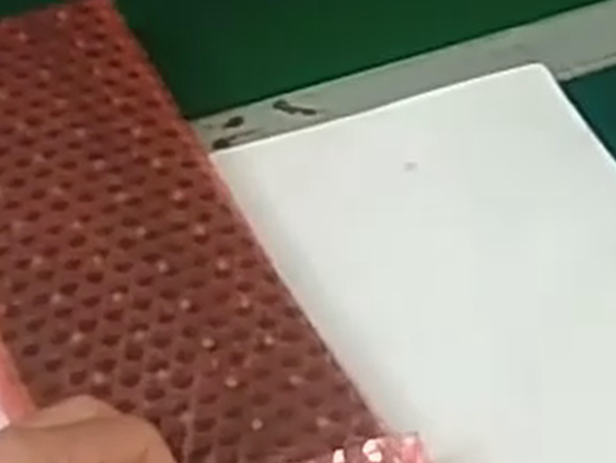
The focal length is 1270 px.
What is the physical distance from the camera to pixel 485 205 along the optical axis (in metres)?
0.514

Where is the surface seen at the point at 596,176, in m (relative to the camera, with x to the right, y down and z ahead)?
(0.120, -0.023, 0.526)

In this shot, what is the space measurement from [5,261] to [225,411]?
102 mm

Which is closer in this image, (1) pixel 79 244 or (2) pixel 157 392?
(2) pixel 157 392

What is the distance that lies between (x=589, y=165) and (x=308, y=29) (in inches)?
22.40

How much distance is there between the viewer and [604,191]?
52.0 cm

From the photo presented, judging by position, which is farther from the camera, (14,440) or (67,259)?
(67,259)

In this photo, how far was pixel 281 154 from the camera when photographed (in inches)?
20.52

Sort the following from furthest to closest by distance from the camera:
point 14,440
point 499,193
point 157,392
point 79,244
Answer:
point 499,193, point 79,244, point 157,392, point 14,440

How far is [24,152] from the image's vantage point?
50.0cm

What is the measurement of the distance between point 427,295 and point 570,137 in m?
0.112

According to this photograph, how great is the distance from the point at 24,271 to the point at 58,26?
0.133m

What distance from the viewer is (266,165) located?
20.23 inches

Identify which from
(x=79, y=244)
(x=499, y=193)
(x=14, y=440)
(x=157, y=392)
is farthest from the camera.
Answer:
(x=499, y=193)

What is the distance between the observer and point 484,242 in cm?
49.9

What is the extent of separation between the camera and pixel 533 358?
463 millimetres

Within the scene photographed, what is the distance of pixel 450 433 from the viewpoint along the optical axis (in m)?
0.436

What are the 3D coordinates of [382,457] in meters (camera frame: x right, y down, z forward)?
(0.023, 0.071, 0.397)

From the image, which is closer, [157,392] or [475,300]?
[157,392]

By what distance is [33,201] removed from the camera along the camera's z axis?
0.483 meters

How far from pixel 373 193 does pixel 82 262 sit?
11.9 centimetres

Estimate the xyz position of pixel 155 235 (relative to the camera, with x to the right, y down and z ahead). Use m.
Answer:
(-0.055, 0.002, 0.473)

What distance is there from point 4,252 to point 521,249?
19.4 cm
